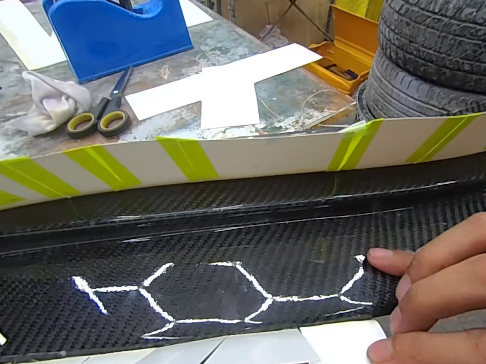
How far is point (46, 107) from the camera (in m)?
0.265
